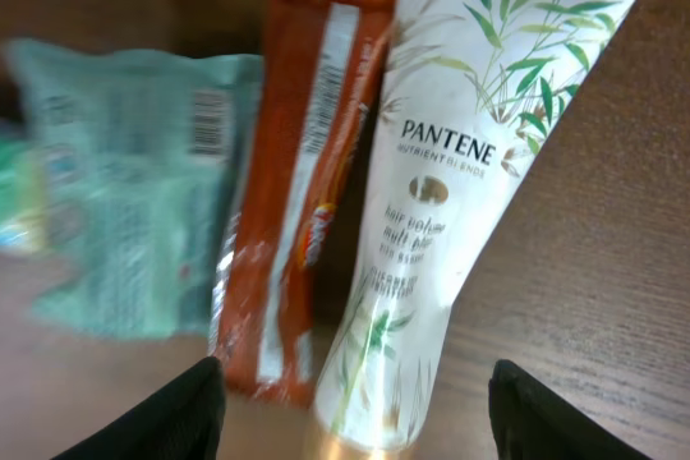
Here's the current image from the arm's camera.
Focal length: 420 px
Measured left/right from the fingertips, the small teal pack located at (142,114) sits 73 millimetres left.
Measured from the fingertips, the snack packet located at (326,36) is 114 millimetres away.
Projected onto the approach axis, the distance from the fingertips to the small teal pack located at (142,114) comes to 72 millimetres.
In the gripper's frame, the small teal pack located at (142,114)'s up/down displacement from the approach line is 48 millimetres up.
